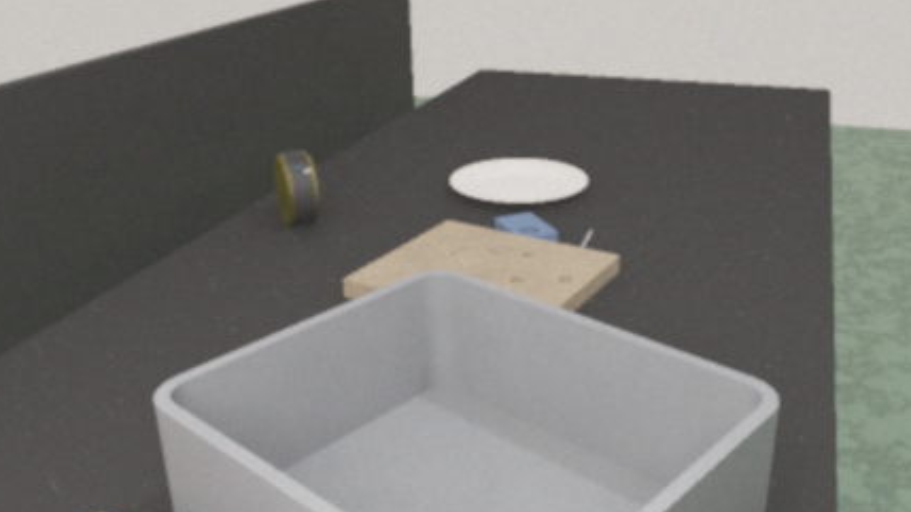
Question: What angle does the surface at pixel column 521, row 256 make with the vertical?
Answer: 89°

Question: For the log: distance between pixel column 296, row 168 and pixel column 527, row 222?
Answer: 26.8cm

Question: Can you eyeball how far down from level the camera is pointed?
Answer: 23°

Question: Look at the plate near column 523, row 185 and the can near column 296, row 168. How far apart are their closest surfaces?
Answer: 18.0cm

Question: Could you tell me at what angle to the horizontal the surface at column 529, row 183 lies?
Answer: 1°

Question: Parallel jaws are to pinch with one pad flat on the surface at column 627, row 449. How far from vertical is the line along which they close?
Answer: 90°

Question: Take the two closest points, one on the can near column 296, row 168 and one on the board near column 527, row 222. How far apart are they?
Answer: 20.0cm

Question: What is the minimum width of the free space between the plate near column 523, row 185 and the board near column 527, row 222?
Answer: 3.2cm

